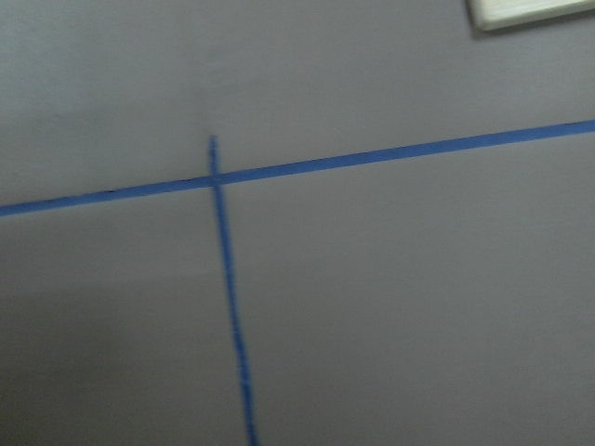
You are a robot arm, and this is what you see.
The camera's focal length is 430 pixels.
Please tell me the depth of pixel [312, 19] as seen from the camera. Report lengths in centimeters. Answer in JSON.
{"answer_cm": 37.6}

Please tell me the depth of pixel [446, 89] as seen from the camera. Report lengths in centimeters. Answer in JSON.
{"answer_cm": 36.2}

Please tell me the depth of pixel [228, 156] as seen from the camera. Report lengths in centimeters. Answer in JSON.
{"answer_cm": 38.3}

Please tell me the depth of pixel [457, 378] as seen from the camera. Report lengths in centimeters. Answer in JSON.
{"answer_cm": 35.8}

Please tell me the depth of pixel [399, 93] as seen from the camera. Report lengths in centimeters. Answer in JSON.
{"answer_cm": 36.6}

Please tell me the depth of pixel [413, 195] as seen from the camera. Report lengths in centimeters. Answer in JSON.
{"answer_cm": 36.4}

